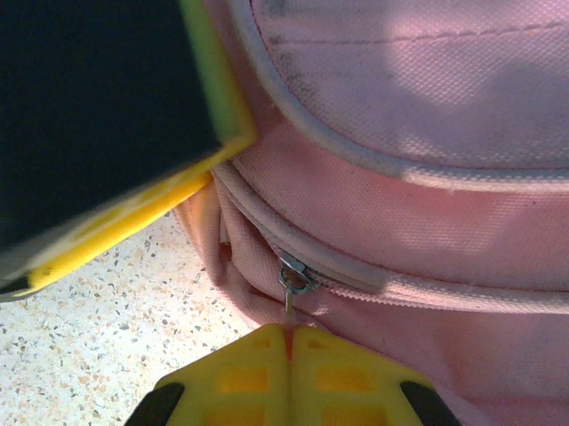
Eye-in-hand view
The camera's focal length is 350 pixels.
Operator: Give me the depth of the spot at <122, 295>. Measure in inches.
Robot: Looks like 6.7 inches.
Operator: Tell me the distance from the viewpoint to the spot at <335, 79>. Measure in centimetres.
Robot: The camera is 8.0 centimetres from the spot at <335, 79>.
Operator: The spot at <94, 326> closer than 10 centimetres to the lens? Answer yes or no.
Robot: no
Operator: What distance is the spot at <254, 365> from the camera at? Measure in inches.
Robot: Depth: 2.8 inches.
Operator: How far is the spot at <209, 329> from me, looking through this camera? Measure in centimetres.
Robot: 16.5 centimetres.
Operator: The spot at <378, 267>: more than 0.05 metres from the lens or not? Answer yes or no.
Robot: yes
